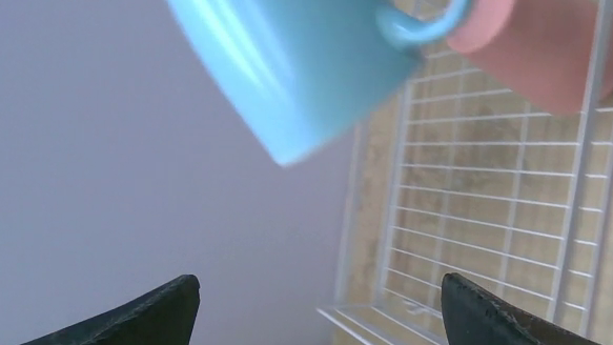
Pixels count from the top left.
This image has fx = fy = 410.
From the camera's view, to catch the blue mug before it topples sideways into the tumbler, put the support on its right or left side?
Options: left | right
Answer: right
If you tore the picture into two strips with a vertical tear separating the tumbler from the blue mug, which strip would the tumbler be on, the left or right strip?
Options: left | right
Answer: right
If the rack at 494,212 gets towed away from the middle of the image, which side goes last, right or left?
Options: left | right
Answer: left
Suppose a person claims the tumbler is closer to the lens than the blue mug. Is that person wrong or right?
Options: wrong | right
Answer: wrong
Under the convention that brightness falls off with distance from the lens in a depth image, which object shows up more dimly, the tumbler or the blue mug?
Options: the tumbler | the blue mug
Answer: the tumbler
